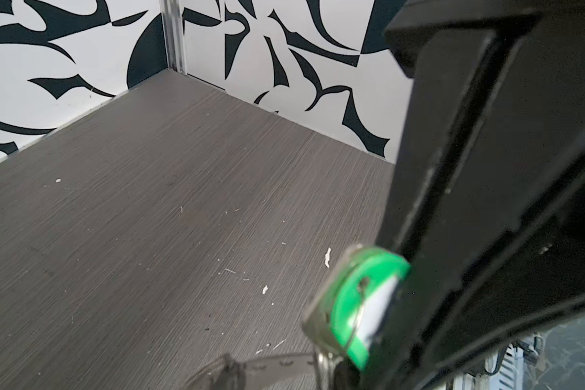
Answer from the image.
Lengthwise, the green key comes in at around 1.0 in.
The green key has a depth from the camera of 2.8 in.
